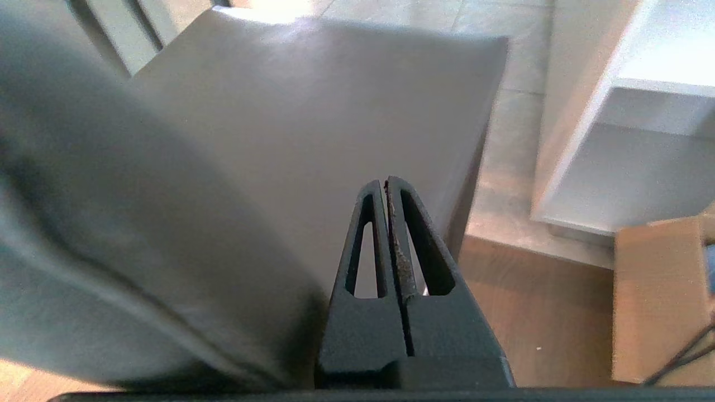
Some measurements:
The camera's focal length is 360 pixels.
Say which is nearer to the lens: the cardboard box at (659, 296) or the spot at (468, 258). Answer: The cardboard box at (659, 296).
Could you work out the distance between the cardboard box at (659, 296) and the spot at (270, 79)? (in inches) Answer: 27.0 in.
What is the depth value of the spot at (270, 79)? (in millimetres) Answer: 371 mm.
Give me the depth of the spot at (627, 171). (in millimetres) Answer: 833 mm.
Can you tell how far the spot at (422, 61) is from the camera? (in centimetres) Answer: 36.9 cm.
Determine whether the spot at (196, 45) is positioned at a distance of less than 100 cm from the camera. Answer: Yes.
